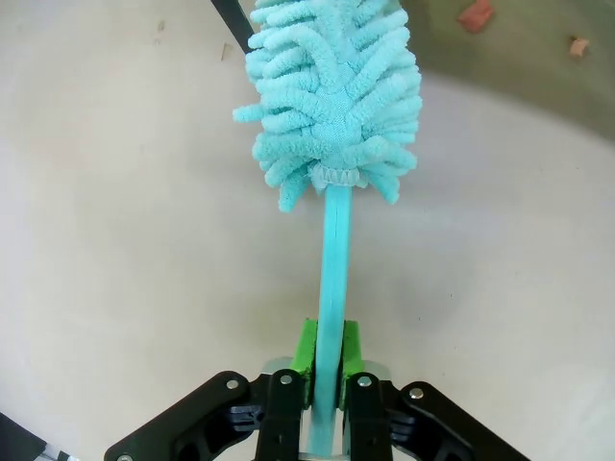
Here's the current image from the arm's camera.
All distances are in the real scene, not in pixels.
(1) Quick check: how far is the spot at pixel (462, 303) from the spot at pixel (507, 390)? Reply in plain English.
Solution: Just about 8.1 cm.
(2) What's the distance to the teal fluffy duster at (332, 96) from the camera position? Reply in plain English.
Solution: I'd say 10.5 cm.
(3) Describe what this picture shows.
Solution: A black gripper with green tips holds a light-blue fluffy duster by its handle above a pale surface, with a couple of small reddish pieces near the top right.
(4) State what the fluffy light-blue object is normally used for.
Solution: dusting surfaces
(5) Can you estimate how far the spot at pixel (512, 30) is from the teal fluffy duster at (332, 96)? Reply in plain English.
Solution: They're about 17.5 cm apart.
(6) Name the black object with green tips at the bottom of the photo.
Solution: a robotic gripper
